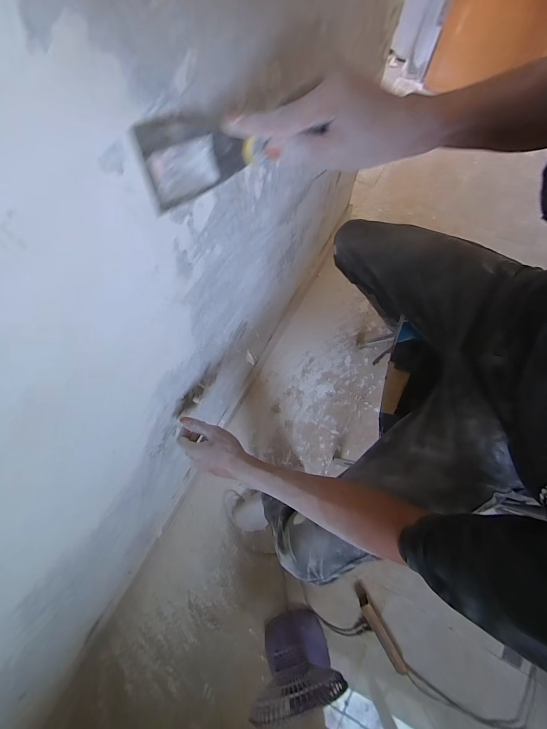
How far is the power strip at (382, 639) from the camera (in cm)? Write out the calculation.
Edge pixels: (360, 596), (406, 674)
Real size ≈ 23.9 cm
Size in the image = √((406 - 360)² + (674 - 596)²) = 91 px
Focal length ≈ 310 px
Depth = focal length × real size / size in the image = 310 × 23.9 / 91 = 81.4 cm
